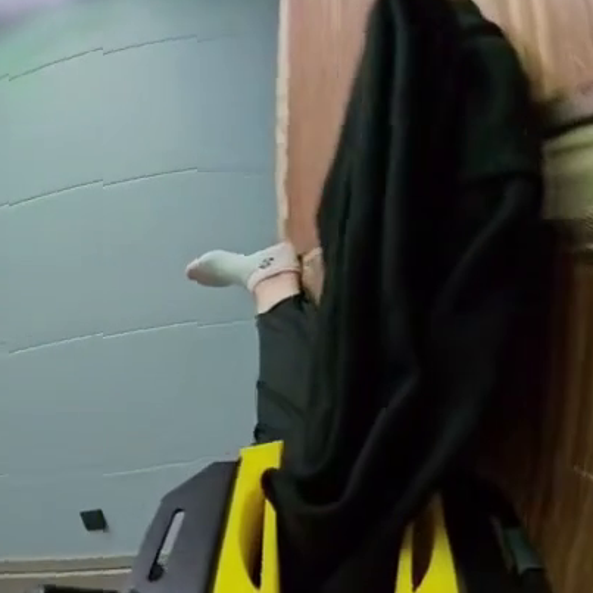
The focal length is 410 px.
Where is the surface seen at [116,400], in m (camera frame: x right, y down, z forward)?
(-0.635, 0.322, 1.348)

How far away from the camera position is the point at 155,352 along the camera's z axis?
135.7 cm

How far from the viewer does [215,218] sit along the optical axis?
136.2 cm

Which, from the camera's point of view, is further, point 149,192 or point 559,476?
point 149,192

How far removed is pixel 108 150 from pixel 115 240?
0.30 m

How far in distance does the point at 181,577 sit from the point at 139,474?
153.3 centimetres

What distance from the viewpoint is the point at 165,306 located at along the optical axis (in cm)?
135.6

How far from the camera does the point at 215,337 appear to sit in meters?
1.38

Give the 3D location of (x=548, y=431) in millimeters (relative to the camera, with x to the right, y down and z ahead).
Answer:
(84, 39, 115)

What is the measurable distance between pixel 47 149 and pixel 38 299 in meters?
0.51

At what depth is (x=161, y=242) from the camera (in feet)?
4.42

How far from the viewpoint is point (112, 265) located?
1333 mm

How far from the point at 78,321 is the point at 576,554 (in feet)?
4.86

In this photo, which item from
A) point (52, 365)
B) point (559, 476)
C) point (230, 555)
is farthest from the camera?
point (52, 365)

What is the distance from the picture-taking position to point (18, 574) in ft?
4.31

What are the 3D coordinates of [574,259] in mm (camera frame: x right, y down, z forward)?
(81, -17, 109)

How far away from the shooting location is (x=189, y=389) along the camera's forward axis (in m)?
1.38

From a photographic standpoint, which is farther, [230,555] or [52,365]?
[52,365]

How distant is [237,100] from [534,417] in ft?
4.73

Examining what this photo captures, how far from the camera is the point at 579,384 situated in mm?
104

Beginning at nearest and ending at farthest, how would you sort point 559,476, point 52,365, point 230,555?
point 230,555 → point 559,476 → point 52,365

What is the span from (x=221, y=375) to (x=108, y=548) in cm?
88.6
